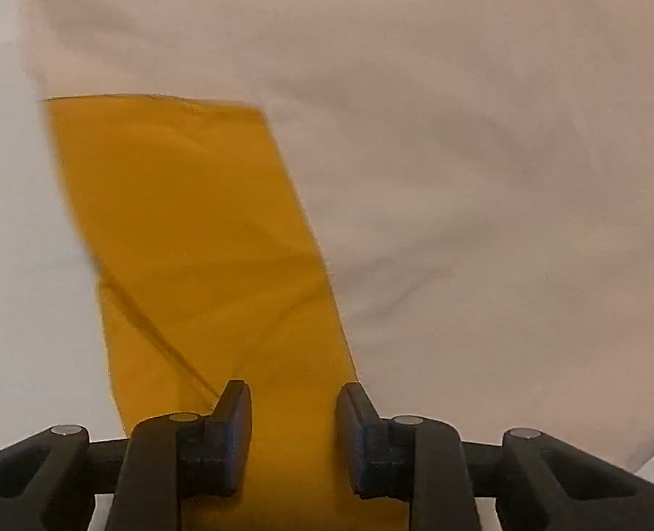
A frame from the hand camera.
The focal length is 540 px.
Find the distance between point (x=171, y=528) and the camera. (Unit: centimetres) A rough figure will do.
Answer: Around 6 cm
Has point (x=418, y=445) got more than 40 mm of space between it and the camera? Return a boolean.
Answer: True
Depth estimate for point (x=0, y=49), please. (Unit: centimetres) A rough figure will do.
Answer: Around 25 cm
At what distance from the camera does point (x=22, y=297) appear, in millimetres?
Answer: Around 197 mm
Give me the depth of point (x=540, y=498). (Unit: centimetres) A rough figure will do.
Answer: Around 7 cm
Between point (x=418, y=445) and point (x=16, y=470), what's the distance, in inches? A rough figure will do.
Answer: Around 3 in
